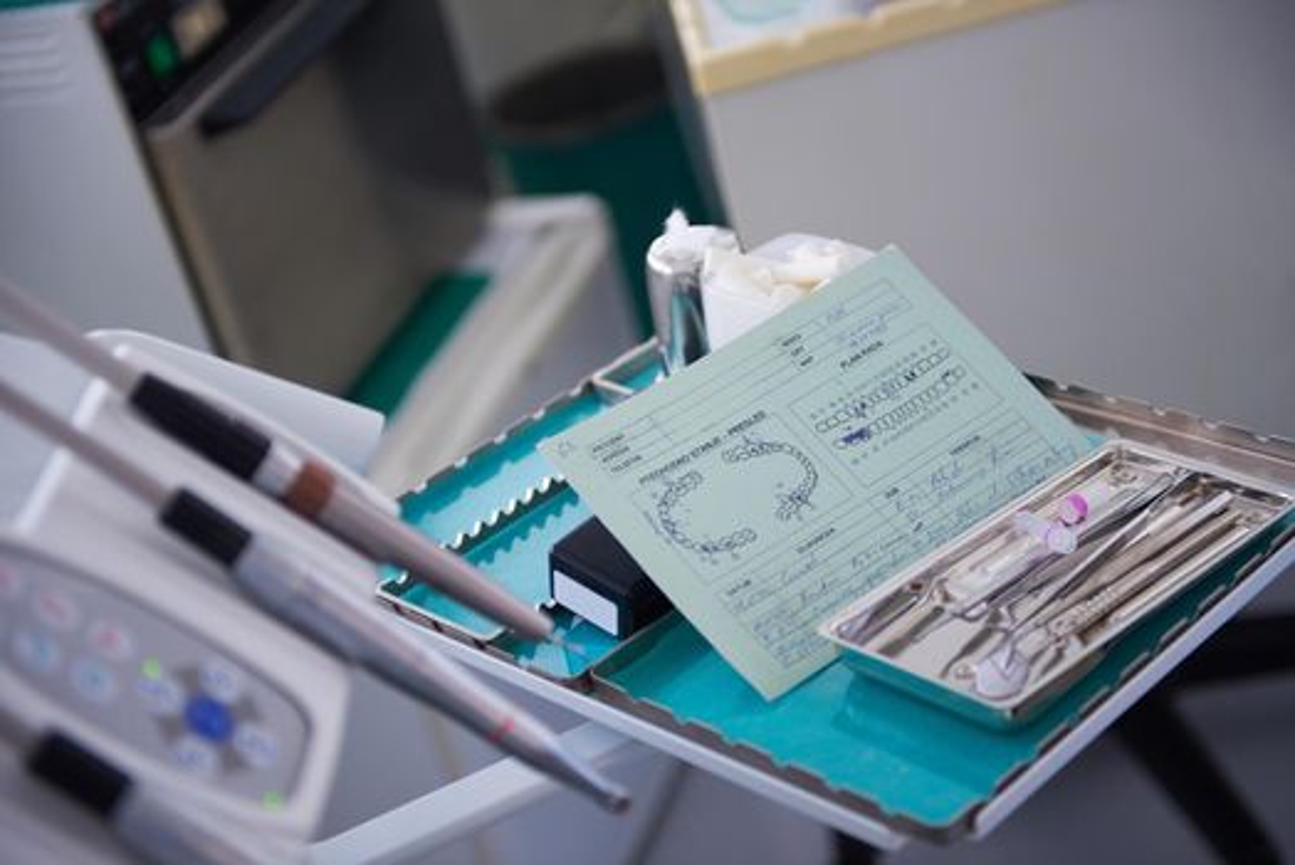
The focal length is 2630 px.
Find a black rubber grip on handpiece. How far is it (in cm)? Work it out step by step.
Position in the image: (201, 426)
Endpoints: (137, 386), (263, 460)
Span in the image = √((263 - 137)² + (460 - 386)²) = 146 px
Physical span ≈ 5.0 cm
Distance = focal length · physical span / span in the image = 2630 · 5.0 / 146 = 90.1 cm
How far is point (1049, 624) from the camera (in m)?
1.04
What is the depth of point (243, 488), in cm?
90.3
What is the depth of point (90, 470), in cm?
87.3
